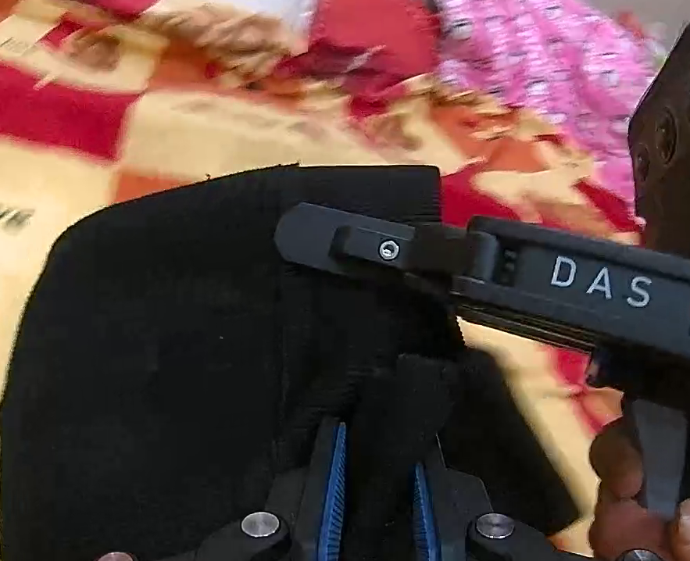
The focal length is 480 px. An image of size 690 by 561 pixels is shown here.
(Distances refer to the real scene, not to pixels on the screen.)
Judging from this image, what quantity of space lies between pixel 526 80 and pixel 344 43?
528 millimetres

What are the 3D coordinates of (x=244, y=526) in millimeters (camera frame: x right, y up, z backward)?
(-18, -43, -77)

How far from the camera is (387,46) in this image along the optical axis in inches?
32.44

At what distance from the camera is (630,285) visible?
7.3cm

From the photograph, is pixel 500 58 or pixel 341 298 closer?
pixel 341 298

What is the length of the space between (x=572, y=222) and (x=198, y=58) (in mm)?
631

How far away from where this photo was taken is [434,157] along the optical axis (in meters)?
0.774

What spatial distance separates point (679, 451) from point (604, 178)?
106.7 centimetres

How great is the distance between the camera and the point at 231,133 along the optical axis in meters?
0.308

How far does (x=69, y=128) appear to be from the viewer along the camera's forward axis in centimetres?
25.9

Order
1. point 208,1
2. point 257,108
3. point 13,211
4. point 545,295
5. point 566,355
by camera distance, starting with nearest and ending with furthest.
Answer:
point 545,295, point 13,211, point 566,355, point 257,108, point 208,1

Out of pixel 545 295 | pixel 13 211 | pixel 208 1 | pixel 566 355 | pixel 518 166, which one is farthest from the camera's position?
pixel 518 166

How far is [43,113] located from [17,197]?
0.060 m

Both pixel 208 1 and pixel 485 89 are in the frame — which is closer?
pixel 208 1

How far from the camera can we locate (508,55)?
3.289ft

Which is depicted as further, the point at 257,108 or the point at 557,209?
the point at 557,209

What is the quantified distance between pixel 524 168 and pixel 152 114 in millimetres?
650

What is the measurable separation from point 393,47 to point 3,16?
0.678 meters

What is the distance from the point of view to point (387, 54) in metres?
0.816

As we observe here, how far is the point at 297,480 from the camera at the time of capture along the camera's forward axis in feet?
0.305

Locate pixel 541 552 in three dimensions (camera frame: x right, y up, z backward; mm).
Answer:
(33, -45, -67)

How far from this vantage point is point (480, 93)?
1.007m

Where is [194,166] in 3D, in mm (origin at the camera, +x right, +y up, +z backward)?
(-97, 74, -295)
